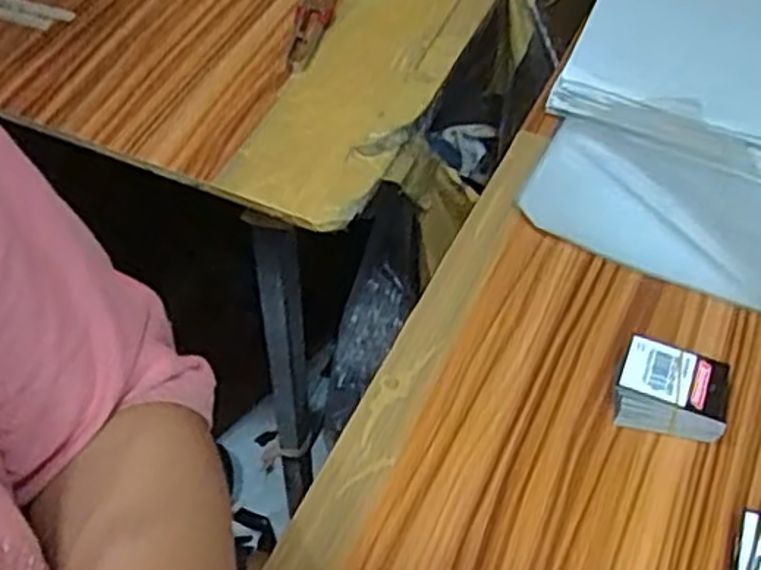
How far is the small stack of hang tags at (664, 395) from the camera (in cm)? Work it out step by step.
Opposite edges: (615, 379), (729, 401)
Actual size ≈ 5.9 cm
Size in pixels = √((729 − 615)² + (401 − 379)²) = 116 px
Focal length ≈ 830 px
Distance from the camera = focal length × actual size ÷ size in pixels = 830 × 5.9 ÷ 116 = 42.2 cm
